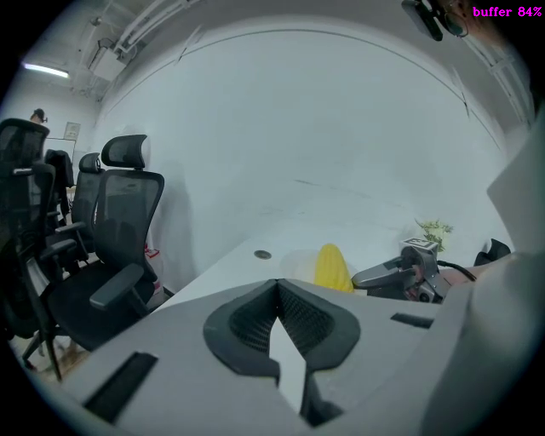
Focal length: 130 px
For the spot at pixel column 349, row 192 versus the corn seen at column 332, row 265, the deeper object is the spot at pixel column 349, row 192.
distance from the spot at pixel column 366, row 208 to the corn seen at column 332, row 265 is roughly 18.1 inches
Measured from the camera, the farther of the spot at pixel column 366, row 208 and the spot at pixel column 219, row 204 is the spot at pixel column 219, row 204.
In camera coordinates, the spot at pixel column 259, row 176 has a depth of 22.3 inches.
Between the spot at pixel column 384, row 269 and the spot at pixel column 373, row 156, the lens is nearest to the spot at pixel column 384, row 269.
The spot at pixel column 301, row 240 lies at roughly 22.4 inches from the camera.
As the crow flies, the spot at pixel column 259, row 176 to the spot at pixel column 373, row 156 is 20.6 inches.
